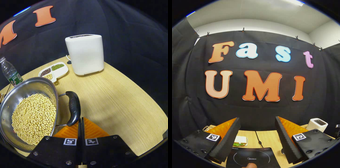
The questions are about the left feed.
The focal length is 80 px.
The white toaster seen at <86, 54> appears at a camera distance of 8.2 inches.
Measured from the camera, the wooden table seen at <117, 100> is 6.7 inches away.
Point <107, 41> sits 20.4 inches from the camera.
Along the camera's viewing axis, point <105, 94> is 7.6 inches out.
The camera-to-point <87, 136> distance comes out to 2.9 inches.
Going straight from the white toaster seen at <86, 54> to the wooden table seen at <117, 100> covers 6.8 inches.
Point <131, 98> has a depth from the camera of 6.4 inches.
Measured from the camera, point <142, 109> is 5.2 inches away.
